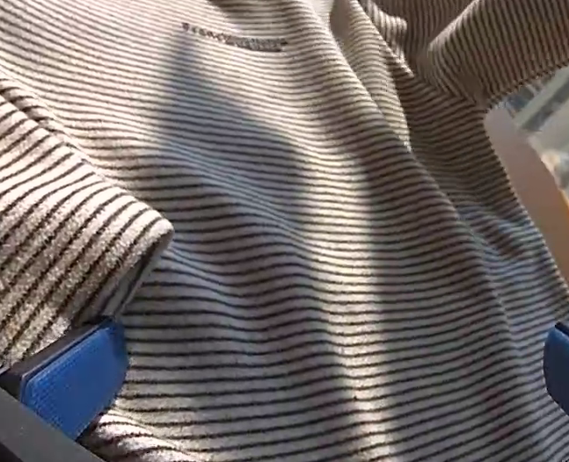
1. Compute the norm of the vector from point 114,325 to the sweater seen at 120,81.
roughly 12 centimeters
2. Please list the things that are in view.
Striped garment, two blue gripper tips, pale object at the right edge
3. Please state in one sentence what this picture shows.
The picture shows a close view of a light garment with thin dark stripes, with the blue-tipped fingers of a gripper at the lower edges.
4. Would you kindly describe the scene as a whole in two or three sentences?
A striped, long-sleeved garment in a light color with dark lines fills most of the view, with bright light and shadows falling across its folds. Two blue gripper tips appear at the lower left and the right edge. A pale object is partly visible at the right edge, beyond the fabric.
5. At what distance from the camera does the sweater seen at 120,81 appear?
roughly 23 centimeters
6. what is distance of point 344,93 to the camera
roughly 31 centimeters
